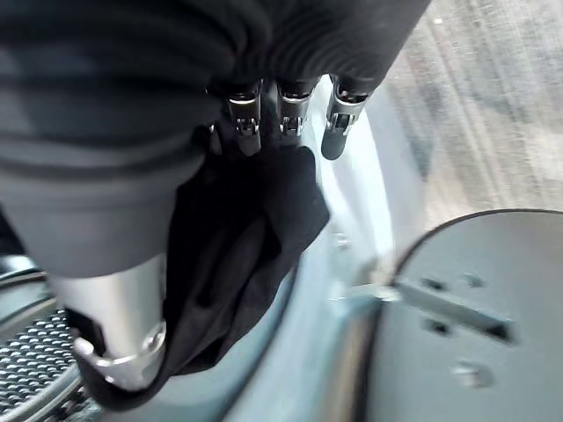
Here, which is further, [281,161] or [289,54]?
[281,161]

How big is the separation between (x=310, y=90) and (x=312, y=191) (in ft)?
0.251

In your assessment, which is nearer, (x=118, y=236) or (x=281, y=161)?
(x=118, y=236)

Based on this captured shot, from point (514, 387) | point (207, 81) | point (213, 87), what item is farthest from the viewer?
point (514, 387)

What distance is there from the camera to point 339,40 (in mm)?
70

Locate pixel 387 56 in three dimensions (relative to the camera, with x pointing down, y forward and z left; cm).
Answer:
(-5.3, 8.8, -3.8)

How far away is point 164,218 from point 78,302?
0.028 m

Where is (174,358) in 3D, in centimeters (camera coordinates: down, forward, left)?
(5.3, 10.9, 3.6)

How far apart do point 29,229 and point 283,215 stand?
12.9 centimetres

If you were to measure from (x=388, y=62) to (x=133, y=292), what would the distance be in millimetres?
105

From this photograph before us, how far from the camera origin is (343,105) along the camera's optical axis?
13.3 centimetres

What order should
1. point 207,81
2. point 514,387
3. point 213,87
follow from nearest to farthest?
point 207,81, point 213,87, point 514,387

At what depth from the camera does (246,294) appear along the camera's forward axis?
15.9 cm

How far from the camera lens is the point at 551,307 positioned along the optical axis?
6.08 inches

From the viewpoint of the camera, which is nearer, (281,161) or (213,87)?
(213,87)

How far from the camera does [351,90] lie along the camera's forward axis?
116 mm

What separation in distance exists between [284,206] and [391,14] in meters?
0.116

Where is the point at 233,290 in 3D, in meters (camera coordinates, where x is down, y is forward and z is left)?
(0.036, 0.150, 0.018)

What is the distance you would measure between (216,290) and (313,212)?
8.3 centimetres

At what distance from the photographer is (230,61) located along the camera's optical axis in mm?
62

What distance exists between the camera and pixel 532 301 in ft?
0.529

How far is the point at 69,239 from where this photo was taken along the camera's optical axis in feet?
0.210

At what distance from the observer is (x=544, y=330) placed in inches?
5.79
